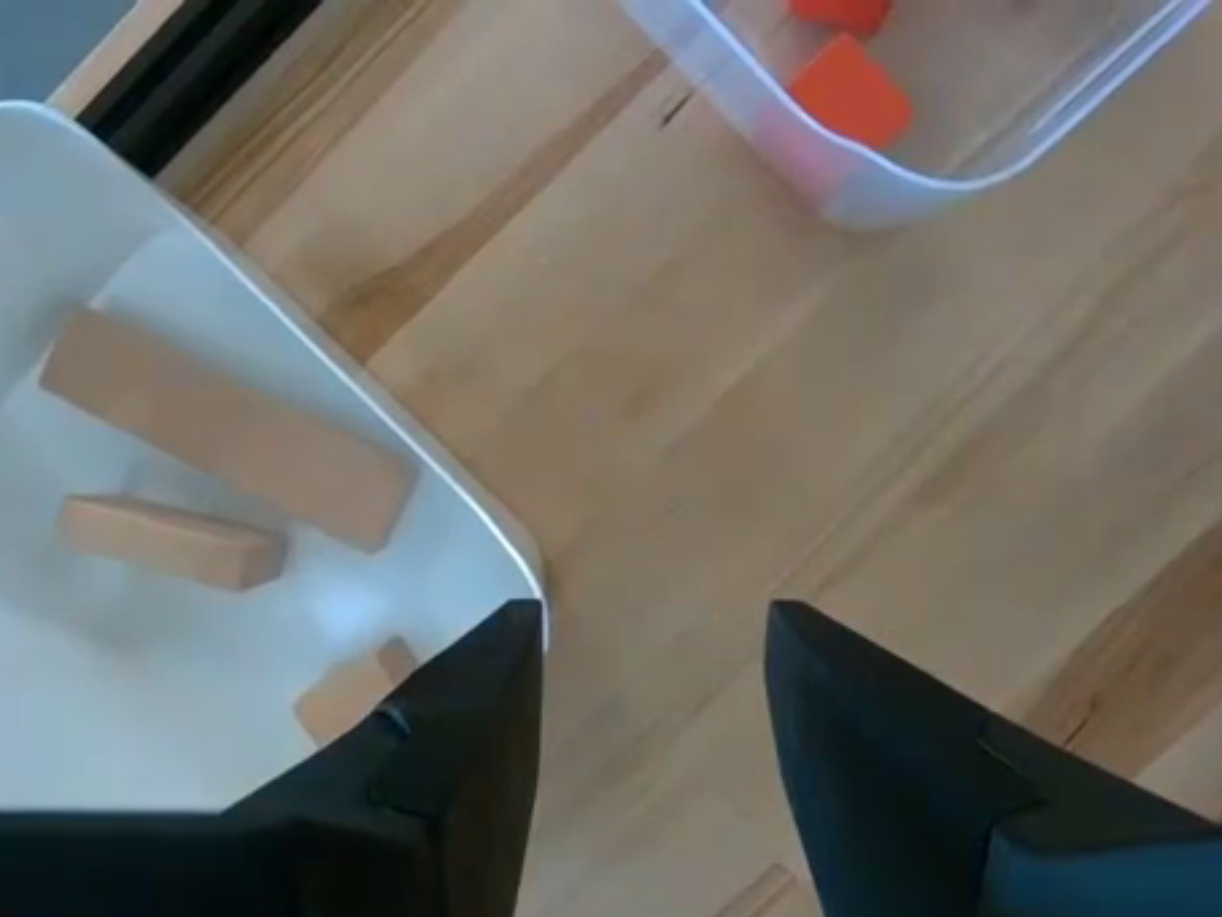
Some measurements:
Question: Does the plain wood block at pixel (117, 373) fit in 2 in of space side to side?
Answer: Yes.

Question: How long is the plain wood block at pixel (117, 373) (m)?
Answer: 0.125 m.

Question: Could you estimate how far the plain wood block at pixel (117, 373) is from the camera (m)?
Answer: 0.285 m.

